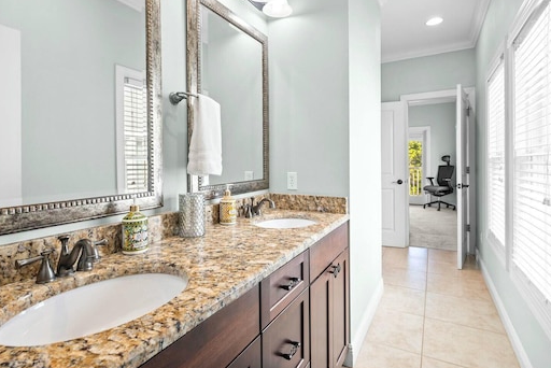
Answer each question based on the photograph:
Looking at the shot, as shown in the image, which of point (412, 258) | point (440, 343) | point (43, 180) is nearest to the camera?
point (43, 180)

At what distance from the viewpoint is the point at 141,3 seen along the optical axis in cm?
120

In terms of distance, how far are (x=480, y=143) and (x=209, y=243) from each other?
3.40 m

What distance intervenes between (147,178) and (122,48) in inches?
20.0

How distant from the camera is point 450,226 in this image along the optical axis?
577 centimetres

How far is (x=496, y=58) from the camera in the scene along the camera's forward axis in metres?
2.43

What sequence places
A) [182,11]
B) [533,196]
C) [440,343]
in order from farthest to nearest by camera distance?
[440,343]
[533,196]
[182,11]

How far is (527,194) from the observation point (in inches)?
69.4

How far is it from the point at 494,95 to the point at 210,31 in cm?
253

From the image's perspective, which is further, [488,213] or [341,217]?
[488,213]

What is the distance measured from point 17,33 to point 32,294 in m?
0.72

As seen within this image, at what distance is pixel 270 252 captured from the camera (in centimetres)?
112

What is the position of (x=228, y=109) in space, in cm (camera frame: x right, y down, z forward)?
(-27, -44, 177)

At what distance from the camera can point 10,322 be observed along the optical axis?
2.32 feet

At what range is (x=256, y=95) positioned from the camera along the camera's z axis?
198 centimetres

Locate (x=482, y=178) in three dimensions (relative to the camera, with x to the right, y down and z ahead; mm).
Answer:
(2228, -71, 3339)

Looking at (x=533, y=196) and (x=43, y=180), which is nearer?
(x=43, y=180)

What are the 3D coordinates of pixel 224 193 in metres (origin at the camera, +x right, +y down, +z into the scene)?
(-0.29, 0.05, 1.73)

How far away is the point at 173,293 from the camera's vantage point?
914mm

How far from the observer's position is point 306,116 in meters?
2.00

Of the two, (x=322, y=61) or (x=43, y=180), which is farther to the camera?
(x=322, y=61)

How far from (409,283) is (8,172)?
322 centimetres

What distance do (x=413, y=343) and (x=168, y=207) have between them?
185 cm
